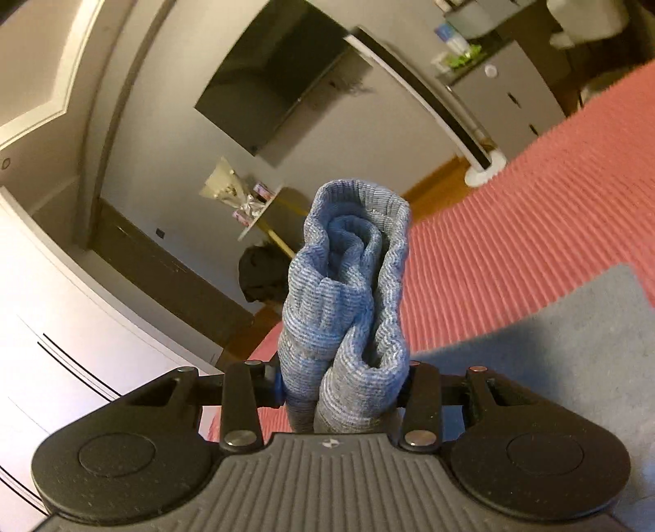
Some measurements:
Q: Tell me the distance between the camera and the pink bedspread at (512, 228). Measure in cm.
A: 39 cm
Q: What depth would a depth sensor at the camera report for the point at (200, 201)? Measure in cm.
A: 232 cm
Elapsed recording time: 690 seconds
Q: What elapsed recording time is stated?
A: The stated elapsed recording time is 690 seconds.
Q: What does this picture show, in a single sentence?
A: The picture shows a gripper holding a folded blue knitted item in a bedroom, seen from a tilted viewpoint.
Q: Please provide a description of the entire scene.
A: A black gripper holds a rolled, light blue knitted item above a bed with a ribbed coral-pink cover and a grey-blue cloth on it. The room appears tilted, with a dark television on a pale wall, a small table holding a bouquet, and a slender tower-like appliance with a white base. White cabinetry with dark handles is visible on the left.
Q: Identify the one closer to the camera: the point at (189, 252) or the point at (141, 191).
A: The point at (141, 191)
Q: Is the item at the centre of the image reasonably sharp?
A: Yes, the central item is reasonably sharp, and its knitted texture is visible.
